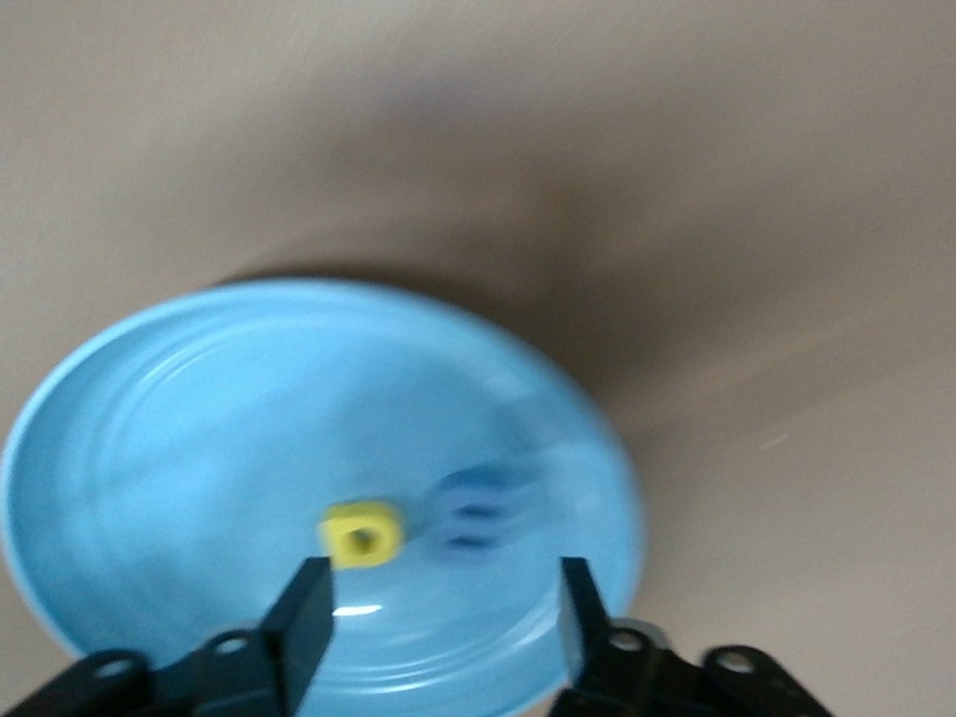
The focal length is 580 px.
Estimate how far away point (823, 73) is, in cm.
14.9
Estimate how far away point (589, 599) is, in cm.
13.2
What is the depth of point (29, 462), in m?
0.168
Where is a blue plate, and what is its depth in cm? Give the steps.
Pixel: (177, 462)
Opposite edges: (22, 412), (635, 580)
Size in pixels = sqrt((635 - 22)**2 + (580 - 412)**2) = 636 px
Actual size ~ 18.9 cm
Distance from the camera = focal length * actual size / size in pixels = 580 * 18.9 / 636 = 17.2 cm
